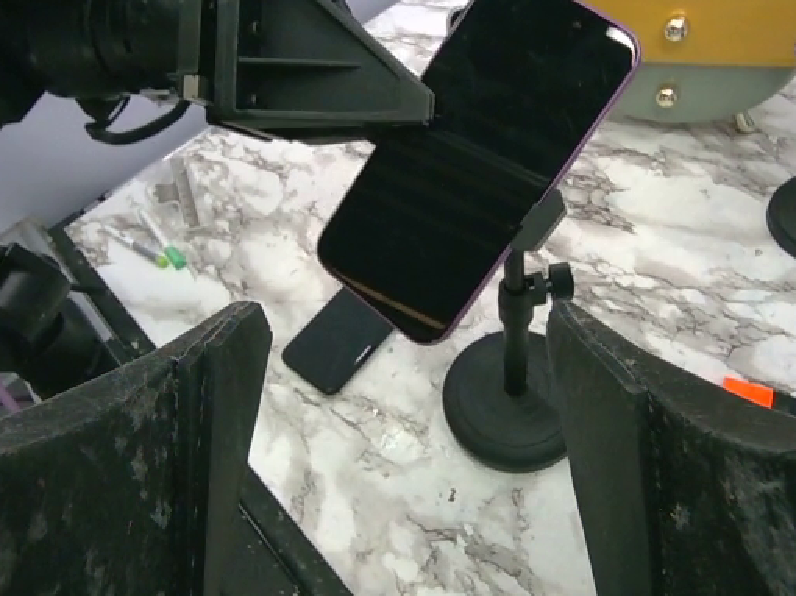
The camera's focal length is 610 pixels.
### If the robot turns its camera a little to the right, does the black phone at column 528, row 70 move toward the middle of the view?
Yes.

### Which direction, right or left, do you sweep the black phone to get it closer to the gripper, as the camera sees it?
Left.

